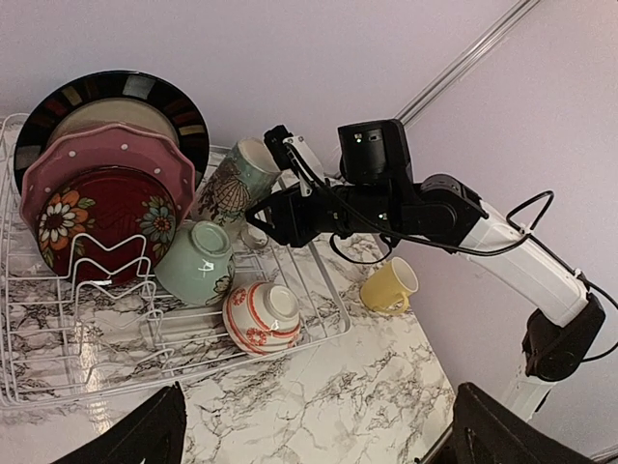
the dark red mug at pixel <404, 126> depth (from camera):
not found
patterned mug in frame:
yes
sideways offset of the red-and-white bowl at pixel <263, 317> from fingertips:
left: 6.4 cm
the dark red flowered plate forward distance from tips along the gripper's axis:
21.2 cm
